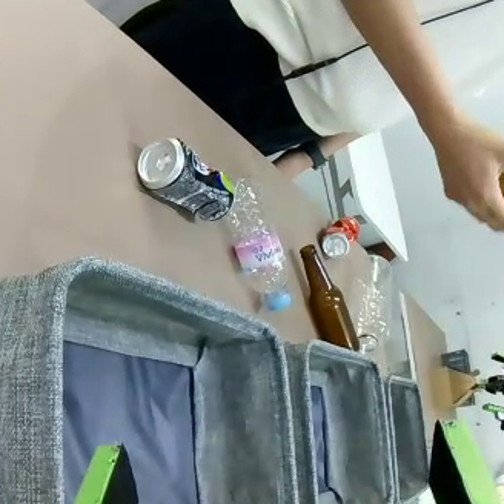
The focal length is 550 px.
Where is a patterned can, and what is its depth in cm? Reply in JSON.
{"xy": [172, 169], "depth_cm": 49.8}
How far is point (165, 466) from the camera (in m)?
0.455
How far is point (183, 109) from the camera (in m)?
0.637
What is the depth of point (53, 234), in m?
0.407
